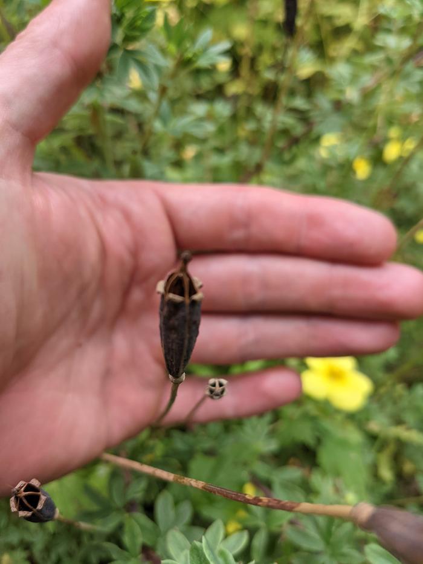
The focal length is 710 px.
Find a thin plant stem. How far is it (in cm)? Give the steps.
Pixel: (235, 494)
Edge pixels: (101, 456), (353, 520)
Apparent span = √((353 − 101)² + (520 − 456)²) = 260 px
Actual span ≈ 6.9 cm
Distance from the camera = focal length × actual span ÷ apparent span = 710 × 6.9 ÷ 260 = 18.8 cm
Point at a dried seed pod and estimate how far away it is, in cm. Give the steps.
Pixel: (179, 317)
Edge pixels: (176, 382), (185, 251)
Apparent span = √((185 − 176)² + (382 − 251)²) = 131 px
Actual span ≈ 3.5 cm
Distance from the camera = focal length × actual span ÷ apparent span = 710 × 3.5 ÷ 131 = 19.0 cm
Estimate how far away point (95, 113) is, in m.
0.284
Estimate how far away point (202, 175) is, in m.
0.369
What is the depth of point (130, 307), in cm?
30.0
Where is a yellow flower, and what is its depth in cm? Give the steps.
Pixel: (336, 382)
Edge pixels: (304, 370), (369, 395)
Apparent span = √((369 − 304)² + (395 − 370)²) = 70 px
Actual span ≈ 3.3 cm
Distance from the camera = focal length × actual span ÷ apparent span = 710 × 3.3 ÷ 70 = 33.5 cm
